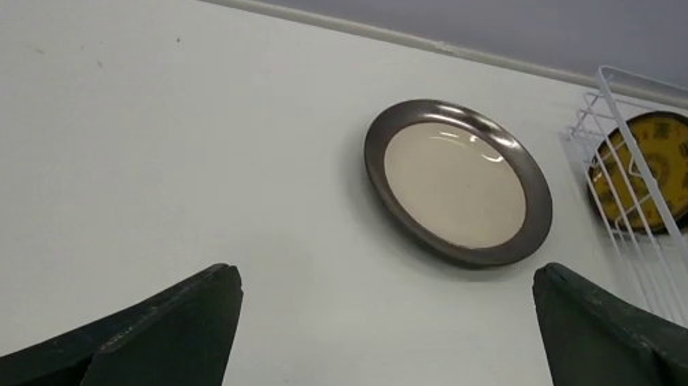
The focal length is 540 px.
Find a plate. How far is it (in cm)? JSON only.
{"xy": [451, 174], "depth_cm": 60.0}
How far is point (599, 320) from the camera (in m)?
0.102
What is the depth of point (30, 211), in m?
0.409
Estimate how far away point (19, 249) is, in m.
0.389
